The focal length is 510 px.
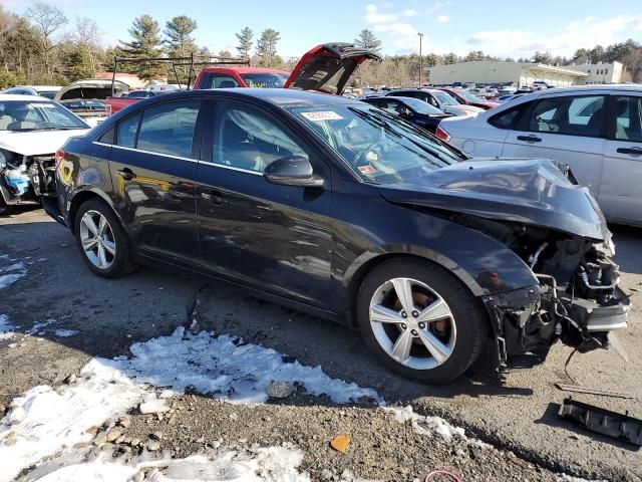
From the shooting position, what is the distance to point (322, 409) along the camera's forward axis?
275 cm

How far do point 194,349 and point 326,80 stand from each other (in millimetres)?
7173

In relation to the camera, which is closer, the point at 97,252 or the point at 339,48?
the point at 97,252

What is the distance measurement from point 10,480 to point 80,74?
58232mm

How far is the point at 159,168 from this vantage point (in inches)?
153

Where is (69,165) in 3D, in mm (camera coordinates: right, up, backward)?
(-2308, 696, -4668)

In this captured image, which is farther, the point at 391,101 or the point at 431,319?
the point at 391,101

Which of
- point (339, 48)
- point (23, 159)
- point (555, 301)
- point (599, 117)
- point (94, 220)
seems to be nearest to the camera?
point (555, 301)

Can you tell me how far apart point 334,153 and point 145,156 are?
67.7 inches

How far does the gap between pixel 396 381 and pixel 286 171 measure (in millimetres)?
1397

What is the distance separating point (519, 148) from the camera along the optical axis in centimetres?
588

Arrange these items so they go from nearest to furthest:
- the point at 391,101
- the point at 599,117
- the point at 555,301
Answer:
the point at 555,301 < the point at 599,117 < the point at 391,101

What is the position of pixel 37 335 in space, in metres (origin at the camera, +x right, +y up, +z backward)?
(-2.00, -0.67, -3.59)

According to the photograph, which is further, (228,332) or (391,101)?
(391,101)

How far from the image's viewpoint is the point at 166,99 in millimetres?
4039

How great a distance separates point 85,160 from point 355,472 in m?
3.58

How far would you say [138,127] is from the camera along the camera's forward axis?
4.20 m

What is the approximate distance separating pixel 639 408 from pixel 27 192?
6965mm

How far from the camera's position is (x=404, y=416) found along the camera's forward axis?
268 cm

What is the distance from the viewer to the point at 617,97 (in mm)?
5328

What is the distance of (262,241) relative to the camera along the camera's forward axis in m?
3.35

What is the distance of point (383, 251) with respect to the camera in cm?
286

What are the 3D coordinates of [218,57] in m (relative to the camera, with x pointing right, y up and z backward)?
(-2.39, 4.26, -11.81)
